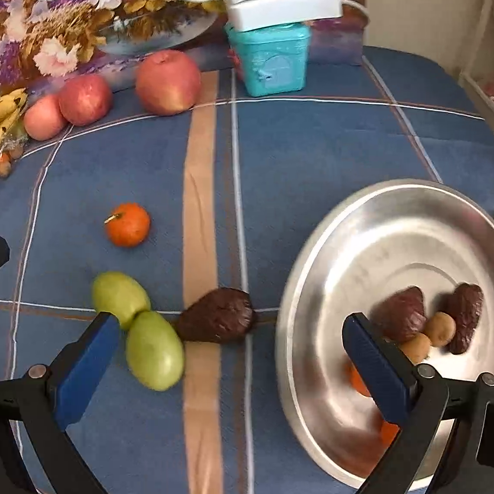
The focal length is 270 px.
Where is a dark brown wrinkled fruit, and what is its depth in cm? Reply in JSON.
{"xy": [222, 317], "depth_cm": 16.0}
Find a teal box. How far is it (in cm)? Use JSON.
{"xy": [272, 56], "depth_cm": 22.8}
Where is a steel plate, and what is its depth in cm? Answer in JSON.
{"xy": [395, 235], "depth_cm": 18.8}
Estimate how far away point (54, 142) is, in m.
0.307
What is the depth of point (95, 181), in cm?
25.7
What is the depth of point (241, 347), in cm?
17.7
